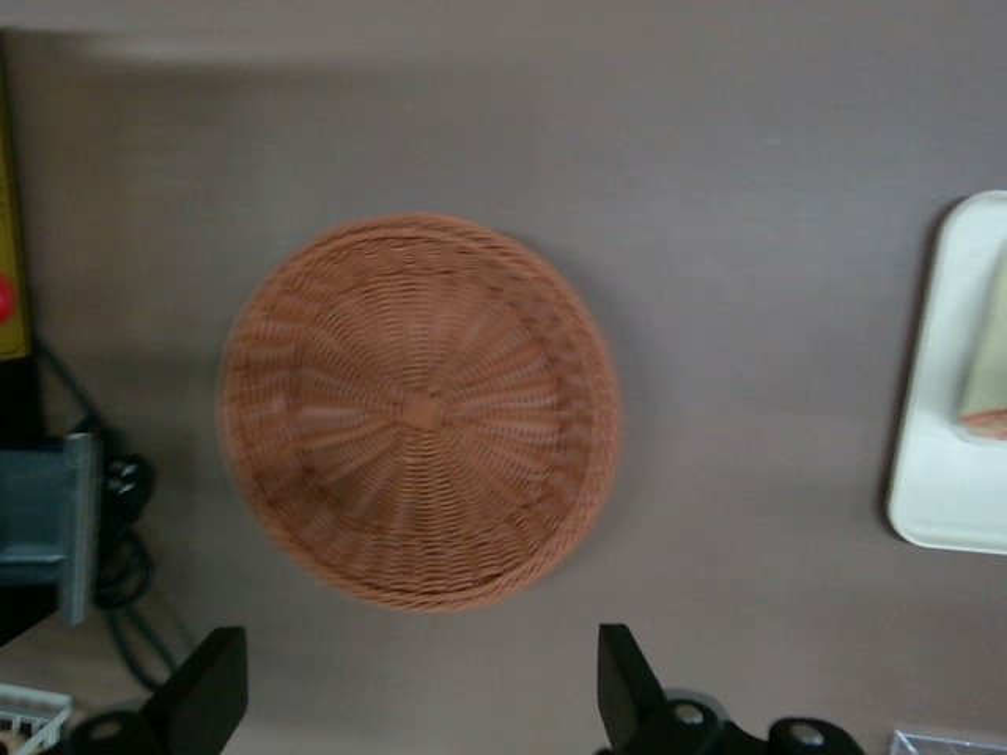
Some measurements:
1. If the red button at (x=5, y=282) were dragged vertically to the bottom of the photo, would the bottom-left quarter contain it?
Yes.
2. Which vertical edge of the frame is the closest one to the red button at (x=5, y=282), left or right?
Left.
